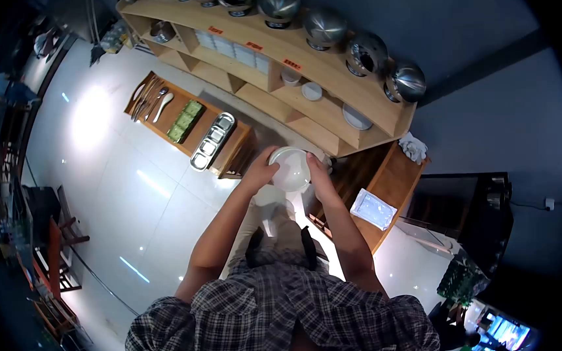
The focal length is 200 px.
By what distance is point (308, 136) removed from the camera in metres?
1.467

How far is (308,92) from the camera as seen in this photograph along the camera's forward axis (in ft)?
3.389

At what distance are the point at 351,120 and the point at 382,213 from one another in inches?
20.99

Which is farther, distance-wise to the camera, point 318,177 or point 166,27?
point 166,27

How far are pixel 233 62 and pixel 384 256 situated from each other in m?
2.339

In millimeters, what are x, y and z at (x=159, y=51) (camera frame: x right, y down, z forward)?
(-1127, -1173, 1358)

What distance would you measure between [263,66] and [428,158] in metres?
1.043

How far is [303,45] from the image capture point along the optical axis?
699 mm

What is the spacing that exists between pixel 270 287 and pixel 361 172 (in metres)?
0.983

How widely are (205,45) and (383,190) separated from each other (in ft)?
4.273

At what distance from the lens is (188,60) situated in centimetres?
129.5

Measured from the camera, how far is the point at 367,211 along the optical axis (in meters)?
0.850

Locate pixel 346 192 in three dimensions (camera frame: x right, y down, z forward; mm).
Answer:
(373, 94, 1090)

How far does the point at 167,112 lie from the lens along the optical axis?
0.791m

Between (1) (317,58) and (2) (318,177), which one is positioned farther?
(1) (317,58)

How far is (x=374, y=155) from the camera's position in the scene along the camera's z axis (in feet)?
3.357

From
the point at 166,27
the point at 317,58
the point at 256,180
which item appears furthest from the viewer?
the point at 166,27

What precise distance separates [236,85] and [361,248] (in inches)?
53.39

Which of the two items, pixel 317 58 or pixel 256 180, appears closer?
pixel 256 180

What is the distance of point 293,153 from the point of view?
51.1 cm

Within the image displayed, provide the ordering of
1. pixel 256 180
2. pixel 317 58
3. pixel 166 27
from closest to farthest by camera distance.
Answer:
pixel 256 180
pixel 317 58
pixel 166 27

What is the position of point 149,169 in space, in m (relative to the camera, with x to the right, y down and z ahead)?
(-1.254, -0.056, 1.623)

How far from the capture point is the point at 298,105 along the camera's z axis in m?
1.081
